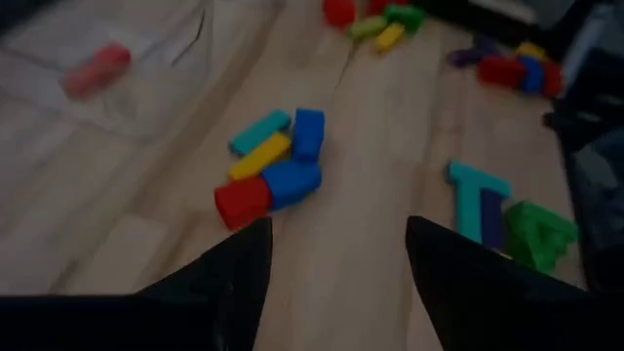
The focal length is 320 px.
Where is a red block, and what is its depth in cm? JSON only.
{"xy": [241, 198], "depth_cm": 28.4}
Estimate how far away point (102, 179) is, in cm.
29.7
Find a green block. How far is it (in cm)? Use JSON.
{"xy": [369, 27], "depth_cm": 49.8}
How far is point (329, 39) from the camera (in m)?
0.48
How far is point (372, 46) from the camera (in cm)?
49.9
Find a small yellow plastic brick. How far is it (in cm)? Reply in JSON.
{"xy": [274, 146], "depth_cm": 33.8}
